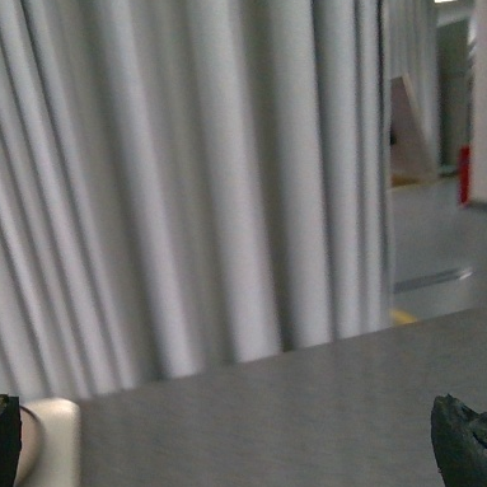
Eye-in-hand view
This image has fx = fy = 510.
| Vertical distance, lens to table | 299 mm |
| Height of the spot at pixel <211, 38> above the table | 394 mm |
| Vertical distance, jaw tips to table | 247 mm |
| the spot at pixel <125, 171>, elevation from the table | 276 mm |
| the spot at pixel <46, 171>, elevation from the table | 296 mm |
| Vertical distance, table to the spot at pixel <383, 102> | 291 mm |
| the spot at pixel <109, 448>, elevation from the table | 0 mm |
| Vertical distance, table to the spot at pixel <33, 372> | 78 mm |
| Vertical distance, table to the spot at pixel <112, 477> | 0 mm |
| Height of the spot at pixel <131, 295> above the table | 134 mm |
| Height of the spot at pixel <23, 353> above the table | 104 mm |
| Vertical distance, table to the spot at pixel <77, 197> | 263 mm |
